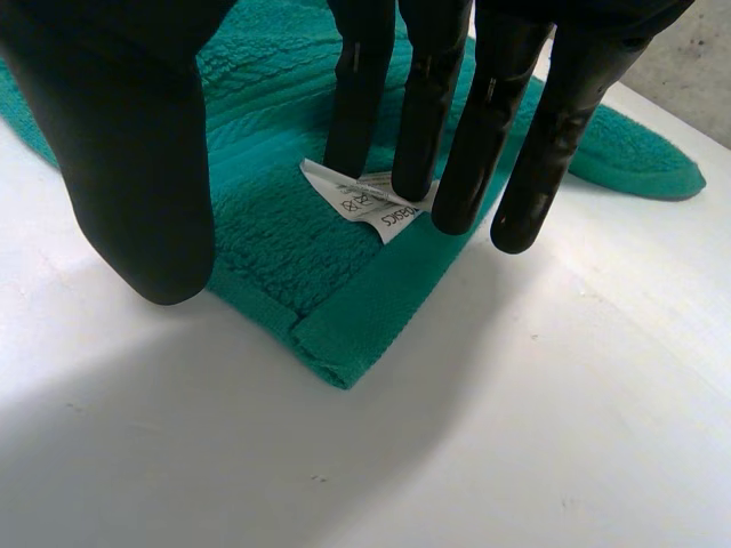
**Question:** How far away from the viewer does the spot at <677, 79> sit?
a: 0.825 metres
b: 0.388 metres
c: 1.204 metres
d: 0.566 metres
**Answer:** d

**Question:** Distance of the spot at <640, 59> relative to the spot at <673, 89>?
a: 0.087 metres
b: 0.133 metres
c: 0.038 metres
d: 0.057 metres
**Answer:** d

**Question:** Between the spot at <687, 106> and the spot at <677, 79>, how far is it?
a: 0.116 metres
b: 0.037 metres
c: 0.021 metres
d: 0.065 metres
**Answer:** b

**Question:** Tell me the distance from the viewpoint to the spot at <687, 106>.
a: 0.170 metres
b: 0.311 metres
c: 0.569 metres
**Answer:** c

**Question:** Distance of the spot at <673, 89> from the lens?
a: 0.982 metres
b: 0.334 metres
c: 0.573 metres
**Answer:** c

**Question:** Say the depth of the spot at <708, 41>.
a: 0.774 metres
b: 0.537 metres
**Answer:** b

